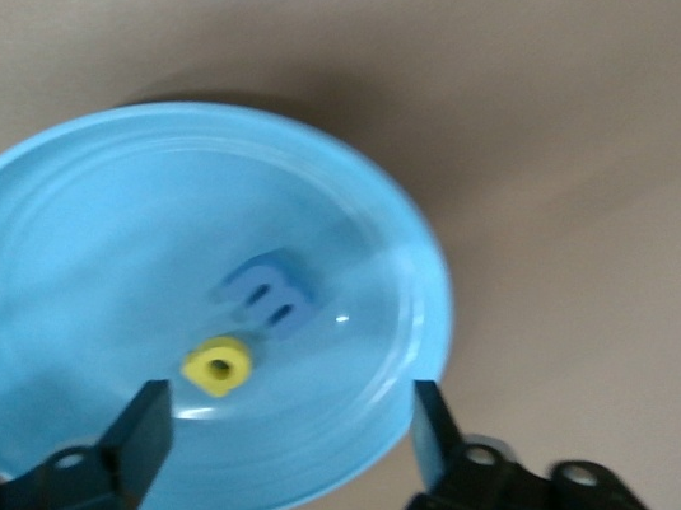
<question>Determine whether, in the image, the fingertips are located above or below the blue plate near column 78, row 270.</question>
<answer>Below</answer>
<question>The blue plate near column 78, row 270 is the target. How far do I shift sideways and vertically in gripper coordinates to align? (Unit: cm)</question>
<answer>8.3 cm to the left, then 3.8 cm up</answer>
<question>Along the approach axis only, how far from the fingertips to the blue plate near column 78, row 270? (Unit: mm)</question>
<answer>About 25 mm</answer>
